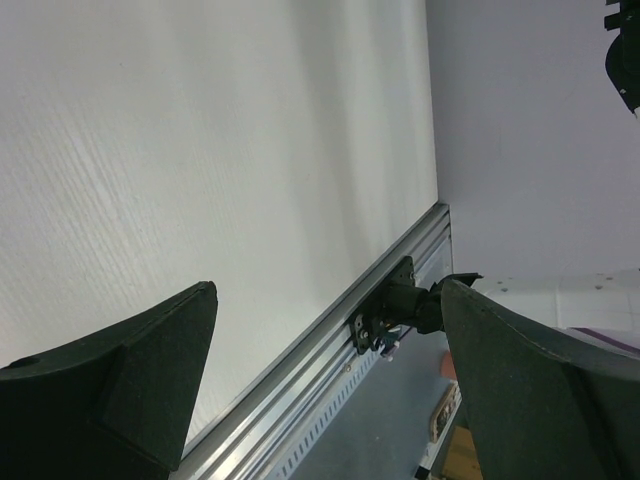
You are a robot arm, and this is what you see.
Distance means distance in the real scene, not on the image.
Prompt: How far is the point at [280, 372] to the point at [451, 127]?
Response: 570 mm

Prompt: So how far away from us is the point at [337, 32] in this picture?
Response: 462 mm

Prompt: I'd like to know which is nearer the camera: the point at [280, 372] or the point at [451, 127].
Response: the point at [280, 372]

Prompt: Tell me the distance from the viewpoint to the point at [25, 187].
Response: 233 mm

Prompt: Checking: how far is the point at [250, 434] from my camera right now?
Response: 418 mm

